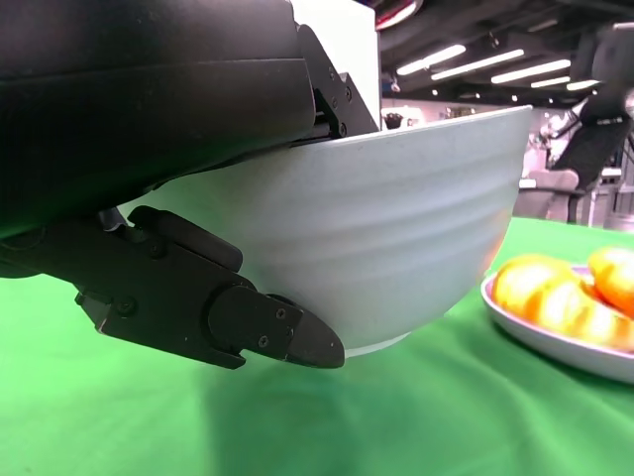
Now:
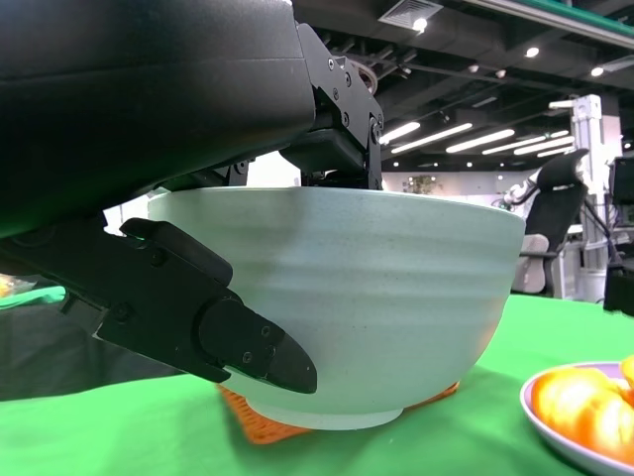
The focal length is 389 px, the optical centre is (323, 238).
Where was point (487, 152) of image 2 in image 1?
[537, 85]
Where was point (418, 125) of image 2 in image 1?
[463, 49]
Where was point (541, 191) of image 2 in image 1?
[583, 125]
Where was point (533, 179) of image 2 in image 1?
[576, 112]
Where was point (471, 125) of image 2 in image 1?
[522, 52]
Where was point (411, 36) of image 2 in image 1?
out of view
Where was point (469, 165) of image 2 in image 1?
[514, 98]
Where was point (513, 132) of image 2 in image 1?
[569, 63]
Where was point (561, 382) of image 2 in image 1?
[520, 268]
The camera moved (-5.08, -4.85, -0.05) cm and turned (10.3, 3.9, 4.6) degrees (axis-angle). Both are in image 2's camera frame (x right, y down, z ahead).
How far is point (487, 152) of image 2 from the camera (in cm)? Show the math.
Match in image 1: (537, 85)
Lens distortion: small
With the camera's turn undone = (537, 85) rotated by (-10.3, -3.9, -4.6) degrees = (484, 151)
Parallax in x = 484 − 487 = -3 px, too small to triangulate
Depth by eye ≈ 637.2 cm
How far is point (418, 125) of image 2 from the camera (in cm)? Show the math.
Match in image 1: (463, 49)
Lens distortion: small
With the camera's turn undone = (463, 49) rotated by (-10.3, -3.9, -4.6) degrees = (414, 124)
Parallax in x = 414 − 418 = -4 px, too small to triangulate
Depth by eye ≈ 627.7 cm
